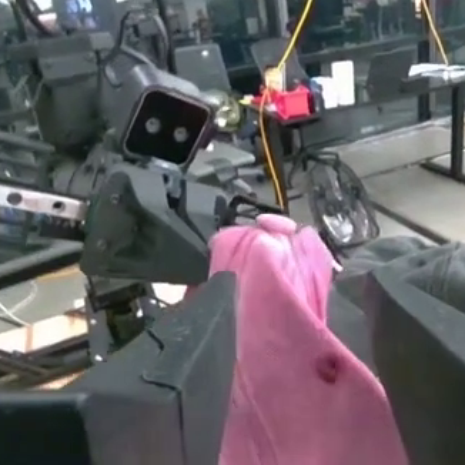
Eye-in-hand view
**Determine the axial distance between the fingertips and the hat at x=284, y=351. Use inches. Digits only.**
0.9

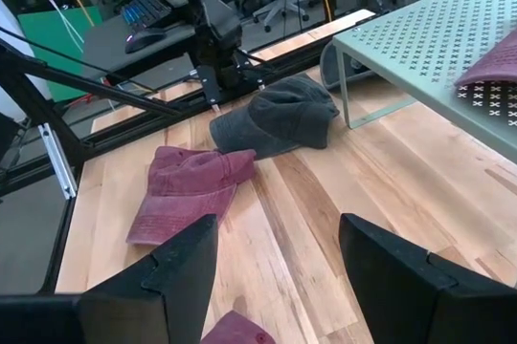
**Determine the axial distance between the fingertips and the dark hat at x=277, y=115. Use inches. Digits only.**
15.7

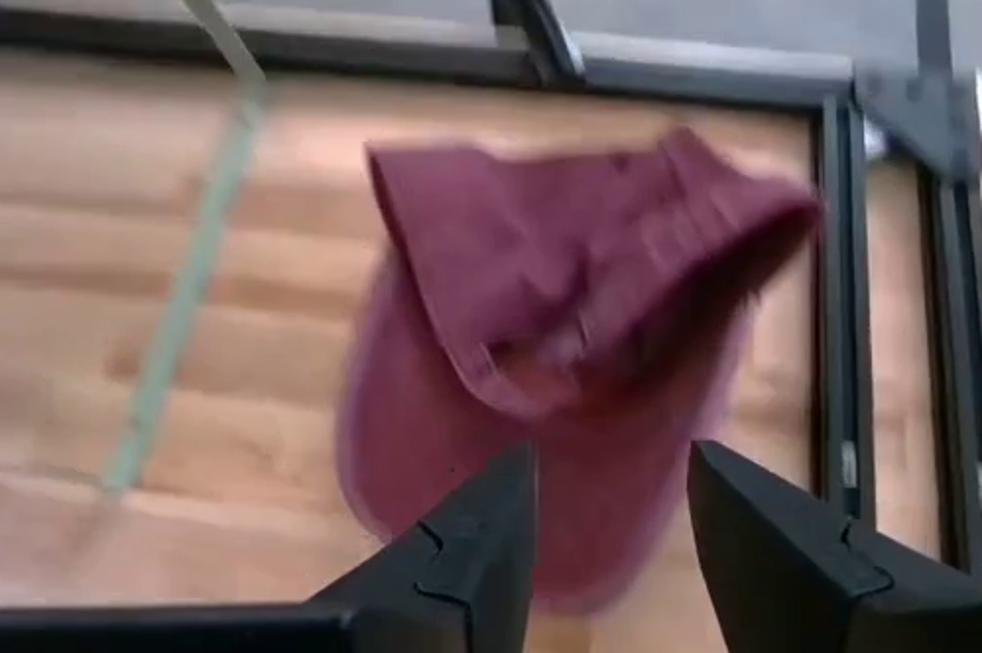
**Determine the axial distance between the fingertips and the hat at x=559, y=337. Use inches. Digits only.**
6.7

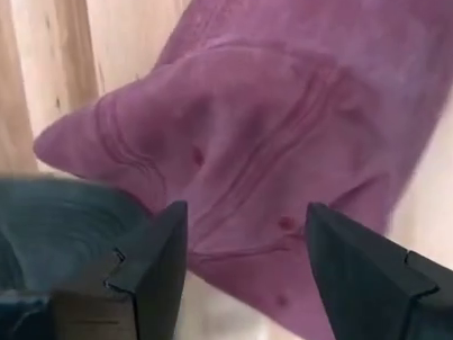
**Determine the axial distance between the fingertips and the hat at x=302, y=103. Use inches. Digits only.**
2.0

